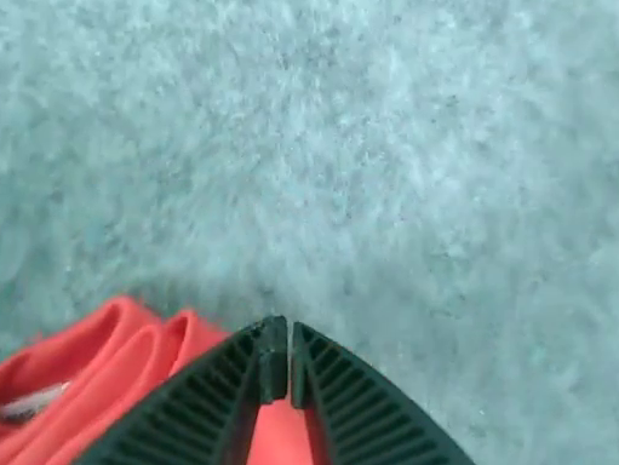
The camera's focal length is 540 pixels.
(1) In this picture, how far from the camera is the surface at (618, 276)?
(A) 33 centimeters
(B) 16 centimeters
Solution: B
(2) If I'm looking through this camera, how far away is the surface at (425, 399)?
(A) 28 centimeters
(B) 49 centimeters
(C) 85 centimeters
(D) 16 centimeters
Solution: D
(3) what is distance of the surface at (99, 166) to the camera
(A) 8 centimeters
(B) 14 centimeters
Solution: B
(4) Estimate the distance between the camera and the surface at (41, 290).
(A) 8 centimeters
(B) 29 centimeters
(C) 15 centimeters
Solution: C
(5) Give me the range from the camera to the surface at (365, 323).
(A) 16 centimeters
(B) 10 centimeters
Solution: A
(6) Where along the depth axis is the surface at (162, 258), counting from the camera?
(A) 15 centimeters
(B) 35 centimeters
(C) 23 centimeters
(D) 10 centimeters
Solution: A
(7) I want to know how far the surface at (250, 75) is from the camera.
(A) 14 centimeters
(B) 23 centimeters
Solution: A
